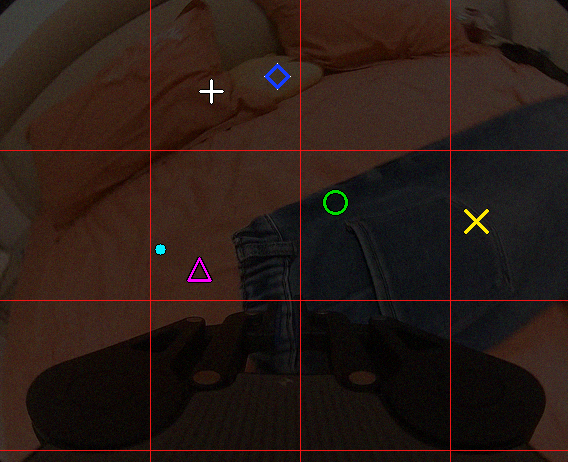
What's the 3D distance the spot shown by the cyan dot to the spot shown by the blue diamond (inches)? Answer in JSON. {"answer_in": 18.1}
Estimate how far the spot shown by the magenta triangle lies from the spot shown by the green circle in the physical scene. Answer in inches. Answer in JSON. {"answer_in": 7.1}
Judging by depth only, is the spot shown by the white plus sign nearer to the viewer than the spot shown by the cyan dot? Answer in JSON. {"answer": false}
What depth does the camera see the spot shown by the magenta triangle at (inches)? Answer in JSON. {"answer_in": 12.3}
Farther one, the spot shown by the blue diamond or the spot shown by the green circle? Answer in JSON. {"answer": "spot shown by the blue diamond"}
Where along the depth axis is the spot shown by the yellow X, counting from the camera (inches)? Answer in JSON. {"answer_in": 8.0}
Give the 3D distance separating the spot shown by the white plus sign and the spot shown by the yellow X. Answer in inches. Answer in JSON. {"answer_in": 20.8}
